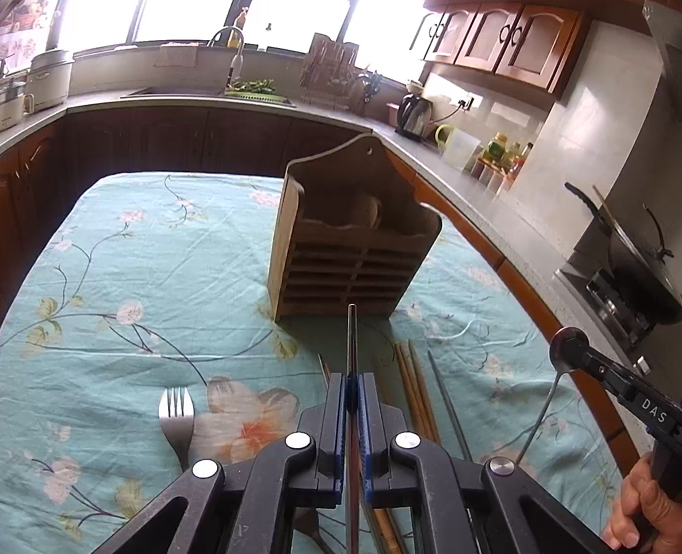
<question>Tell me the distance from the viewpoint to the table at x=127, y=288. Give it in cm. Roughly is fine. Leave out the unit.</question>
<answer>30</answer>
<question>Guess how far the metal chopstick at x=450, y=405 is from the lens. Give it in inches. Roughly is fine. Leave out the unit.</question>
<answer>11</answer>
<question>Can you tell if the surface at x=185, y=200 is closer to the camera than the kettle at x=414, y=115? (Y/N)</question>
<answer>Y</answer>
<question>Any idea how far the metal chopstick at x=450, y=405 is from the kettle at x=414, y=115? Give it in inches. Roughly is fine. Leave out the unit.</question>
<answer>55</answer>
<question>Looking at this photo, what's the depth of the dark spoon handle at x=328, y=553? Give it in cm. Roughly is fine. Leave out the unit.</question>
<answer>16</answer>
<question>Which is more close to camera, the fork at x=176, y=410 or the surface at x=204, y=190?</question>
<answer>fork at x=176, y=410</answer>
